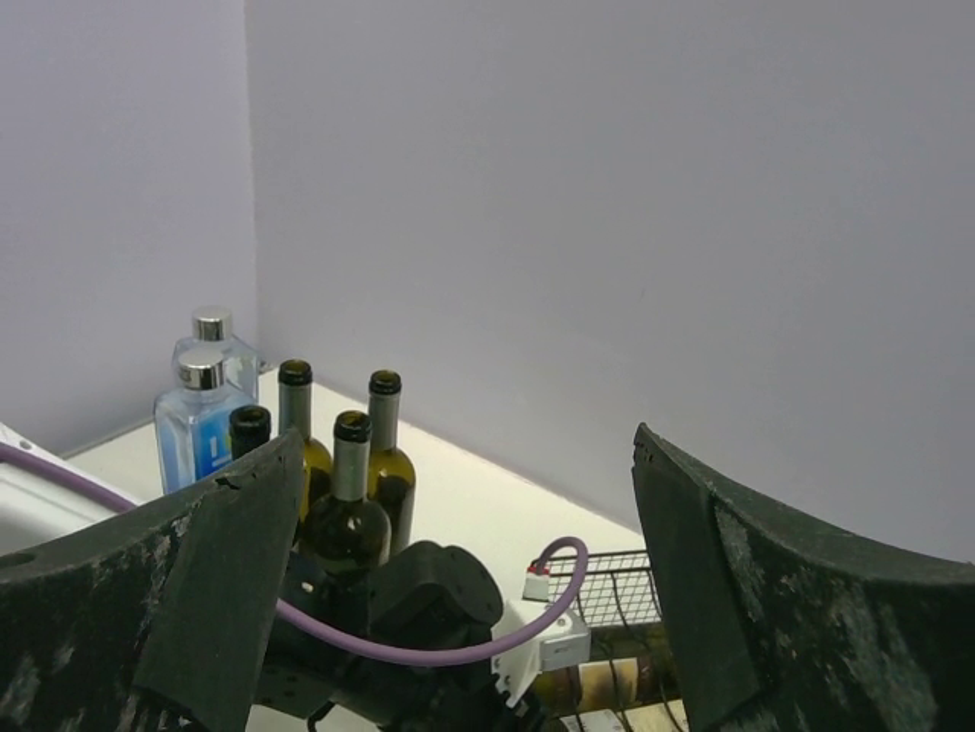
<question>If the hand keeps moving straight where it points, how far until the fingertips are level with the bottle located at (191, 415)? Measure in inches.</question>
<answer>7.4</answer>
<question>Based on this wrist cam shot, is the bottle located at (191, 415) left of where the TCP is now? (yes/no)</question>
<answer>Yes</answer>
